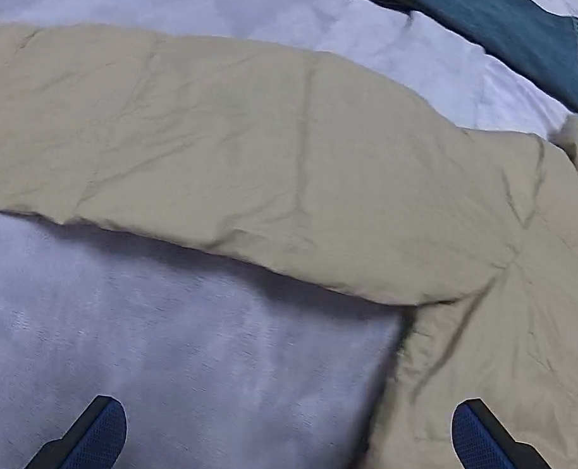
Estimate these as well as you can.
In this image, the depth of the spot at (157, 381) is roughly 0.159 m.
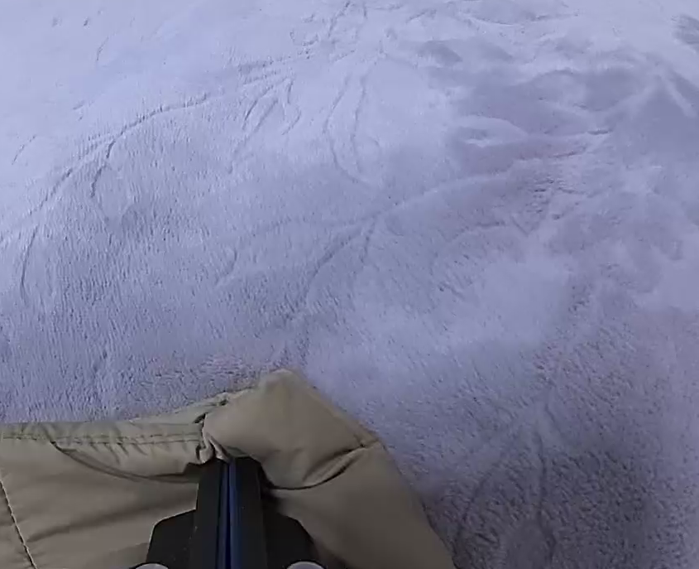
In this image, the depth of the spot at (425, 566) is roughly 0.084 m.
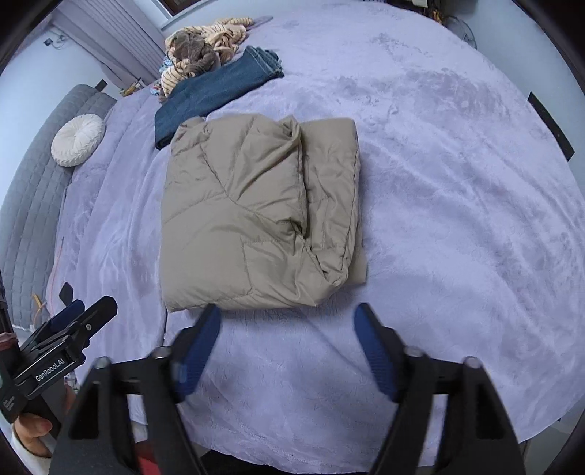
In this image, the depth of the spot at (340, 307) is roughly 0.262 m.
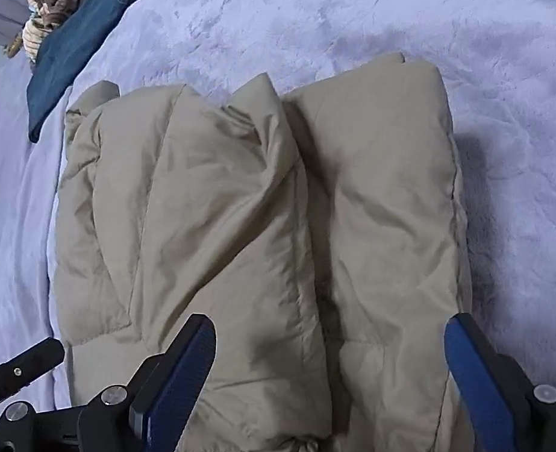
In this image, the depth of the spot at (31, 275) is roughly 0.557 m.
